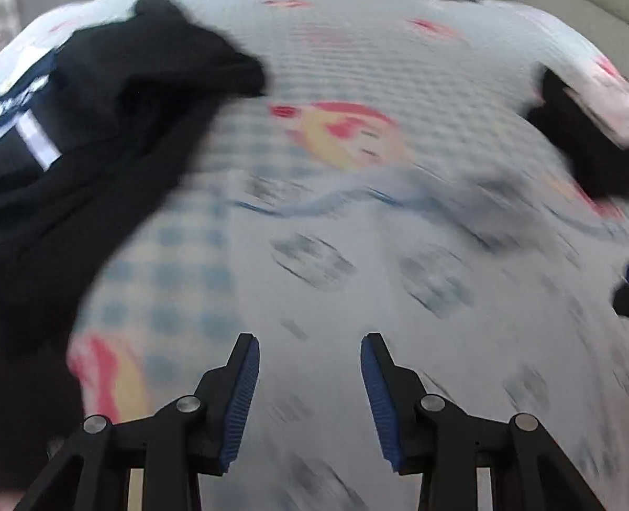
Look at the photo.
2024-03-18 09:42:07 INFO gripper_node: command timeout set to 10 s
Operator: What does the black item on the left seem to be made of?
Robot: Soft fabric
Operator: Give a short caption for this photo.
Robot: Robot gripper above clothes on a bed
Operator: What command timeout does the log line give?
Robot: The command timeout is set to 10 s.
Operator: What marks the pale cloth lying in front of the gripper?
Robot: It is white with scattered grey sketch-like prints.
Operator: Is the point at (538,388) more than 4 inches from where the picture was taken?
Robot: Yes.
